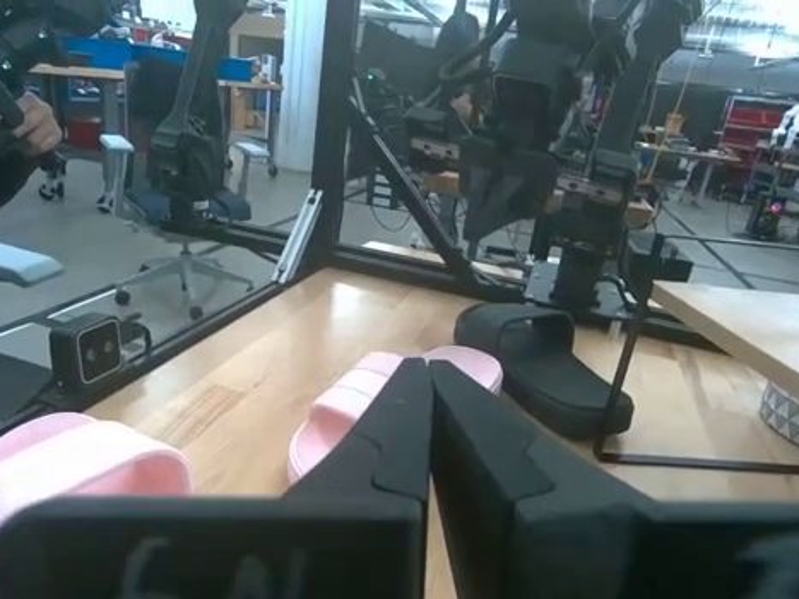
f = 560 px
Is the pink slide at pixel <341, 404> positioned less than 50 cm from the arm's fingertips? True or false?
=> true
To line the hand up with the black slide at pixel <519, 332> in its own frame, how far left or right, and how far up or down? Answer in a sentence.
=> Move the gripper 13.5 cm to the right and 15.4 cm down.
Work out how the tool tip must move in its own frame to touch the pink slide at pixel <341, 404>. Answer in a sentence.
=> You'd move 2.9 cm to the left, 13.4 cm down and 22.9 cm forward.
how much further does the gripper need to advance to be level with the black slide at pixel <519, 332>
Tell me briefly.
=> Around 40.0 cm forward.
